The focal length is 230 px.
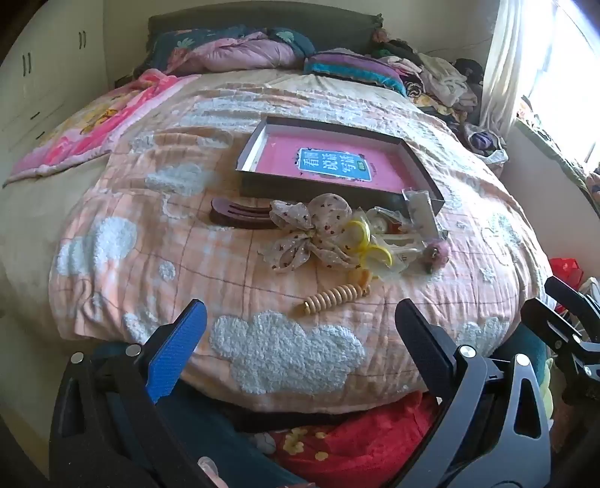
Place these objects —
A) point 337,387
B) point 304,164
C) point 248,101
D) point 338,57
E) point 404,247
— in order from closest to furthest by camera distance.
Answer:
1. point 337,387
2. point 404,247
3. point 304,164
4. point 248,101
5. point 338,57

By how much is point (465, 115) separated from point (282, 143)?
1.894 metres

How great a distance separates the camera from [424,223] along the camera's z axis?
26.3cm

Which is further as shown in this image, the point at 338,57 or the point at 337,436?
the point at 338,57

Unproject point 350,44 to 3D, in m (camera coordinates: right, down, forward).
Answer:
(0.442, -1.693, 1.445)

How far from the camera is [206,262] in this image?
0.238 meters

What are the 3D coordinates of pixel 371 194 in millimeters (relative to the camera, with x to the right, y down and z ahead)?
(94, -58, 287)

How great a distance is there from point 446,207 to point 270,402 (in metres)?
0.401

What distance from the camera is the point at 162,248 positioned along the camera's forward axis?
0.786 ft

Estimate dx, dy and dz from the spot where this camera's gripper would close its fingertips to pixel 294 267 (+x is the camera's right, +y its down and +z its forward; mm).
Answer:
(-5, -7, 102)

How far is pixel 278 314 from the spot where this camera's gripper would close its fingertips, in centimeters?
9.6

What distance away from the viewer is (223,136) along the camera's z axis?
400 mm

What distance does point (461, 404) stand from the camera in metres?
0.039

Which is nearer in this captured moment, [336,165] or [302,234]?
[302,234]

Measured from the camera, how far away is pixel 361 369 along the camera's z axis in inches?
8.07

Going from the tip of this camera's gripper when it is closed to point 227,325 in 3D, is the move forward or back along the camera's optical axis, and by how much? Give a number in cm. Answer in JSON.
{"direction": "forward", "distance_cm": 7.6}

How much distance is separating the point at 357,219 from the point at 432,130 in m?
0.677

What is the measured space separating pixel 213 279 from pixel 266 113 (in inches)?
17.23

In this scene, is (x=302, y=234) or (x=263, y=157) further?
(x=263, y=157)

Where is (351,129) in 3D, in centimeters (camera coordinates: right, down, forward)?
(10.8, -23.0, 43.7)

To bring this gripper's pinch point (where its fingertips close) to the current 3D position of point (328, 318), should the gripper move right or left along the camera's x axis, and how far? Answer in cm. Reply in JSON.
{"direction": "right", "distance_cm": 3.0}

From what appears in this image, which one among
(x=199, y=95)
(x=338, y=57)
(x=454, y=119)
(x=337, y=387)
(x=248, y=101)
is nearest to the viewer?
(x=337, y=387)

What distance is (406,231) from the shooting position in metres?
0.262

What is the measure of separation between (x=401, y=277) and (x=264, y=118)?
1.256 ft

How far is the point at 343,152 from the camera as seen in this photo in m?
0.414

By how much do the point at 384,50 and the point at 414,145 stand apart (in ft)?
5.007

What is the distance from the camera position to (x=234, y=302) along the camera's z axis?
21.8cm
